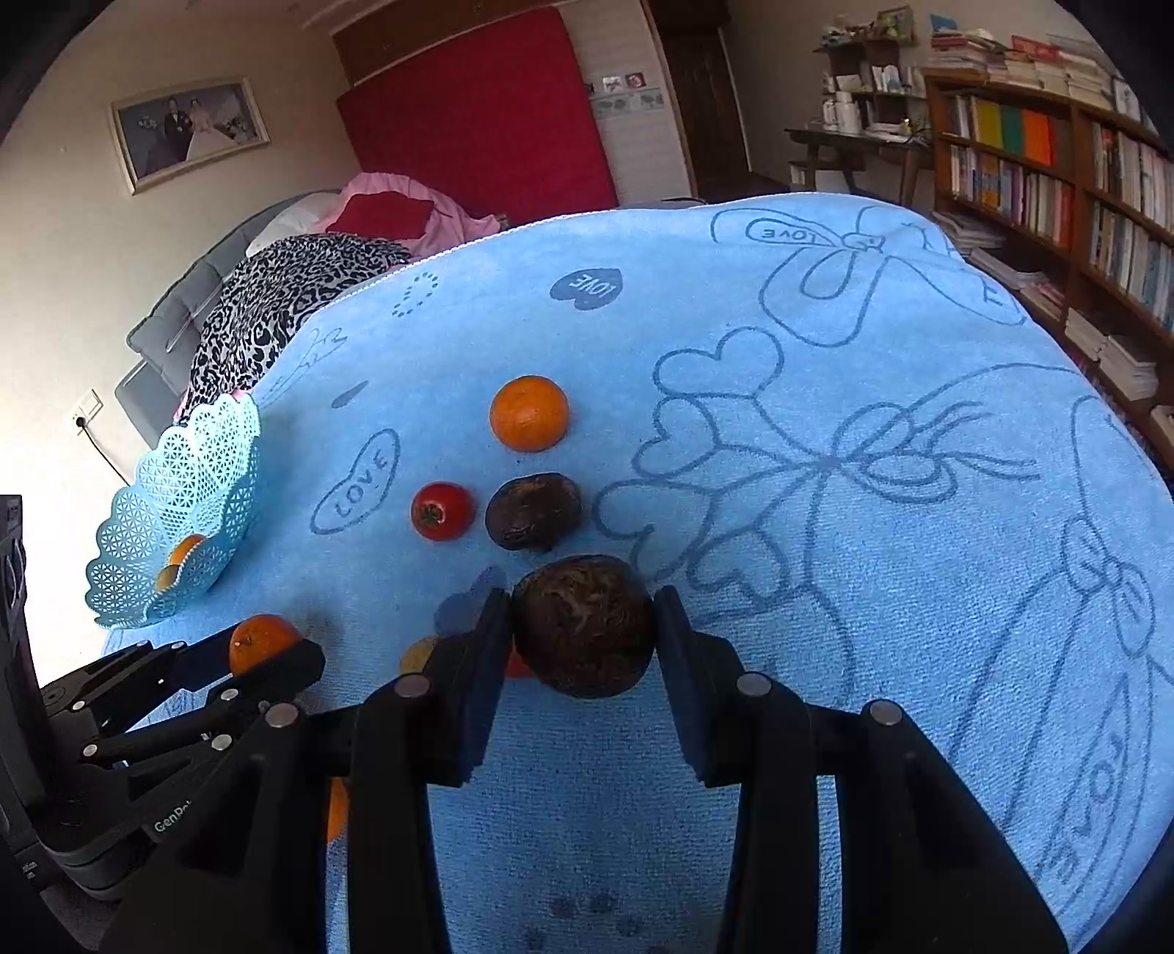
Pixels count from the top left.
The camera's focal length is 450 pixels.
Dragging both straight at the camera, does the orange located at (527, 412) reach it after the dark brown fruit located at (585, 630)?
yes
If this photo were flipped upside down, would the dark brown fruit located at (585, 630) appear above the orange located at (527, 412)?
yes
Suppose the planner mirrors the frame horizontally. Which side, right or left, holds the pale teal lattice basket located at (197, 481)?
right
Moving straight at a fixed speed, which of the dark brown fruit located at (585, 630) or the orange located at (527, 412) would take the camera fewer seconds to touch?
the dark brown fruit
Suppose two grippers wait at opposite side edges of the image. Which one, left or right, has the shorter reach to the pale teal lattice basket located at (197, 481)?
left
